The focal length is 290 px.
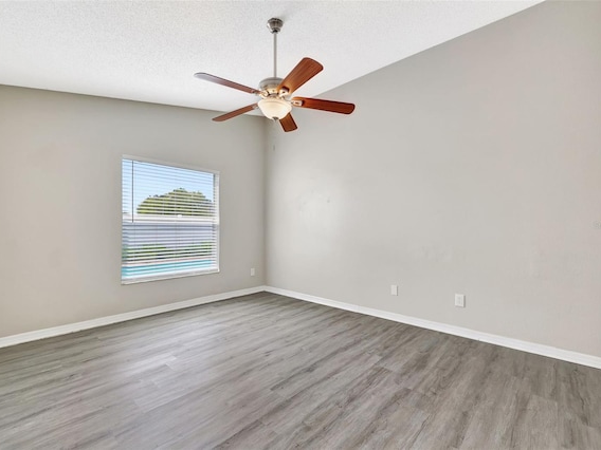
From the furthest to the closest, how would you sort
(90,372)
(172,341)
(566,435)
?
(172,341), (90,372), (566,435)

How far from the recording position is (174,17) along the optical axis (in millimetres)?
2229

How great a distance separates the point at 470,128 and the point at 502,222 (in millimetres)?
1028

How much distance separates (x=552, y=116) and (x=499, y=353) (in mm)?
2213

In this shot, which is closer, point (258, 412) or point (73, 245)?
point (258, 412)

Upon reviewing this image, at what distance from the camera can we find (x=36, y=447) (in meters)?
1.57

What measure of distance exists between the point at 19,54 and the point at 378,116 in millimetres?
3631

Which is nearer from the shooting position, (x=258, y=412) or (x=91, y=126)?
(x=258, y=412)

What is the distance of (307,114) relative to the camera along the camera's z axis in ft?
14.9

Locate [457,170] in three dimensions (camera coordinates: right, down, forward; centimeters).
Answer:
(170, -59, 321)

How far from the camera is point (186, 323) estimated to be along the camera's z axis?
3.51 metres

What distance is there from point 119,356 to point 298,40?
336 cm

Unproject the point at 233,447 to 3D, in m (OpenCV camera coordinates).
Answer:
(-0.37, 1.22, 1.60)

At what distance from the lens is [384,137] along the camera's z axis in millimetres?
3754

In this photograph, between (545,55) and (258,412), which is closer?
(258,412)

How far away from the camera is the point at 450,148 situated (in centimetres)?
326

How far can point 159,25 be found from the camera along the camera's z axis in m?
2.29

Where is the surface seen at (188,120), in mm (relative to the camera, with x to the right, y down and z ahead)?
(-1601, -1491, 4155)

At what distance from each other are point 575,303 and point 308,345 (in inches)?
94.4

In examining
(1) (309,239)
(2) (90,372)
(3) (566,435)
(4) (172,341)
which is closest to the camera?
(3) (566,435)

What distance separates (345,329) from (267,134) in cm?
348

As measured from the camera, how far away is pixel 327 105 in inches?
92.7

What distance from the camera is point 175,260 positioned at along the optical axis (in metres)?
4.11
